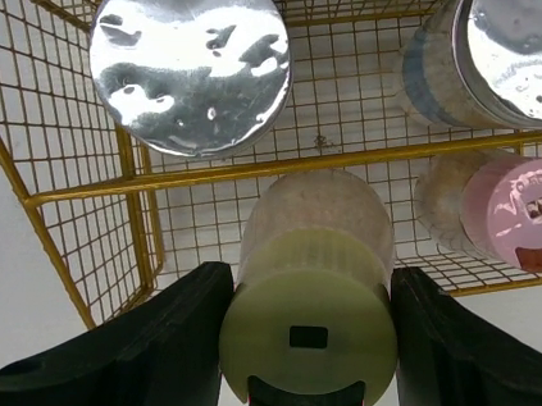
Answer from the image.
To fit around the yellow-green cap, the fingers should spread 4.1 cm.
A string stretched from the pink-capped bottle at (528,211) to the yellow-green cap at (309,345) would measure 11.7 cm.
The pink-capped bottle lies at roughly 19.9 cm from the camera.
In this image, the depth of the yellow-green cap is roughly 12.6 cm.
